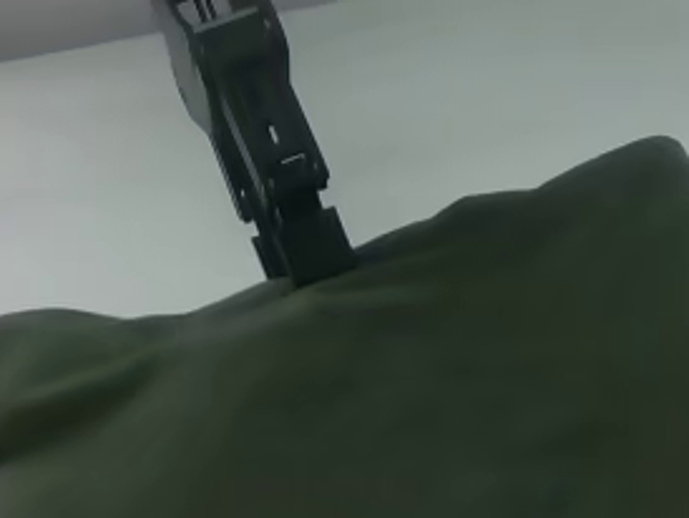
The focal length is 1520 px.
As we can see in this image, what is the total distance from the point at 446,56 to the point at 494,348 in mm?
280

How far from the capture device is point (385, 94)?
2.149 feet

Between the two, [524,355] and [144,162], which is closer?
[524,355]

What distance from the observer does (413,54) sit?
69.6 cm

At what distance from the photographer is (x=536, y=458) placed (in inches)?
15.45

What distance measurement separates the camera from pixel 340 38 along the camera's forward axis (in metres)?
0.725

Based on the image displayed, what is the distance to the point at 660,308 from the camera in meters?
0.445

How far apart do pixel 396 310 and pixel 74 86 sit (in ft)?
1.009

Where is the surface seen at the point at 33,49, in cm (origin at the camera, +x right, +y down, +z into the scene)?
(-15.6, -10.6, 78.3)

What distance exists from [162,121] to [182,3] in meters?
0.224

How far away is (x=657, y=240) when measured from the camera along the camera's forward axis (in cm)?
47.7

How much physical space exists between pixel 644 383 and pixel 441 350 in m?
0.058

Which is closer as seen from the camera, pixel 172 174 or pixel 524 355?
pixel 524 355

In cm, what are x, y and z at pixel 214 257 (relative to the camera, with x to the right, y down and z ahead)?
(-4.5, 0.0, 53.3)

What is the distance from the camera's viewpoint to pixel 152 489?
15.75 inches

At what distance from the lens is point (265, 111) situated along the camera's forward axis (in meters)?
0.437

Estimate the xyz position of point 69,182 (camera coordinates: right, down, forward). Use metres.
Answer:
(-0.108, -0.030, 0.607)

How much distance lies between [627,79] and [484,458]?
0.286 m

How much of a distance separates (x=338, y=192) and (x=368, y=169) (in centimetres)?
2.2

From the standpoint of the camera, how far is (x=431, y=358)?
430 mm
